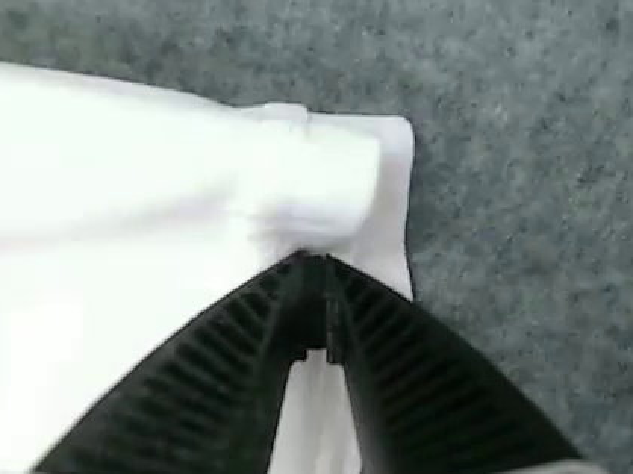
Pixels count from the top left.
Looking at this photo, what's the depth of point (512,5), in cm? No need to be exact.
12 centimetres or so.

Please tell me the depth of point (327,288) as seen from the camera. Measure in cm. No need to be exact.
Its depth is about 12 centimetres.

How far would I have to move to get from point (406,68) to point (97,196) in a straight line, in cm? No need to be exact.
I'd say 6 centimetres.

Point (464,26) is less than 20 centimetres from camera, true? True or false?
true

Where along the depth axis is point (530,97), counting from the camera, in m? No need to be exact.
Depth: 0.12 metres.

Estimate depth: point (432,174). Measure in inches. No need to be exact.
About 5 inches from the camera.

